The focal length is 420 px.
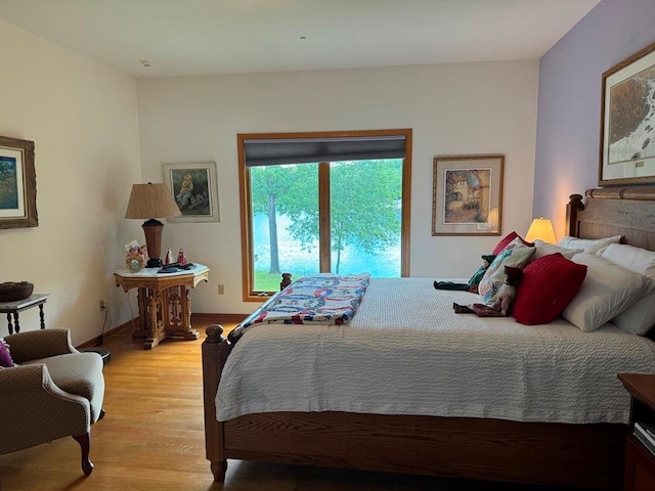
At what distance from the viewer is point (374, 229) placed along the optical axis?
4367mm

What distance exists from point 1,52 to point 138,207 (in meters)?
1.47

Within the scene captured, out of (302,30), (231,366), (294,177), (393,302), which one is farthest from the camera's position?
(294,177)

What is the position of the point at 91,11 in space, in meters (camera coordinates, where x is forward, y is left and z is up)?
(2.79, 1.58, 1.57)

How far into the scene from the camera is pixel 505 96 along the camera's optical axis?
396 cm

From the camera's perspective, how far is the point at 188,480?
79.1 inches

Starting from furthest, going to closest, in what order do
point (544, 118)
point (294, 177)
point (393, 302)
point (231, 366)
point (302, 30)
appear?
point (294, 177), point (544, 118), point (302, 30), point (393, 302), point (231, 366)

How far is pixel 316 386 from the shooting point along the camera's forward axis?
186cm

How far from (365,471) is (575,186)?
8.29 feet

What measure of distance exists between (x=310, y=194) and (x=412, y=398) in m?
2.92

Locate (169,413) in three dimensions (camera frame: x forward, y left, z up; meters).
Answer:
(2.63, 1.00, -1.06)

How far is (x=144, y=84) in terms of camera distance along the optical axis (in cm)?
441

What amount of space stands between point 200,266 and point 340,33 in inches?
97.1

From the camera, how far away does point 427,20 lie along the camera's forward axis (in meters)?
3.00

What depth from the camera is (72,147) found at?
3568 mm

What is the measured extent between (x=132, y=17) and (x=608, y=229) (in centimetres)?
344

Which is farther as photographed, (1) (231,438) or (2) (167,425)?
(2) (167,425)

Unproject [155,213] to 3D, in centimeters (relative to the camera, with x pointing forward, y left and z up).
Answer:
(388, 161, 30)

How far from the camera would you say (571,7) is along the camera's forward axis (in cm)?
279

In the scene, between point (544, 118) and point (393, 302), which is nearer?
point (393, 302)

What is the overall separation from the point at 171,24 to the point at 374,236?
2602 millimetres

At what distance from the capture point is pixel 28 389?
1.93 metres

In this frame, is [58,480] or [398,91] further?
[398,91]
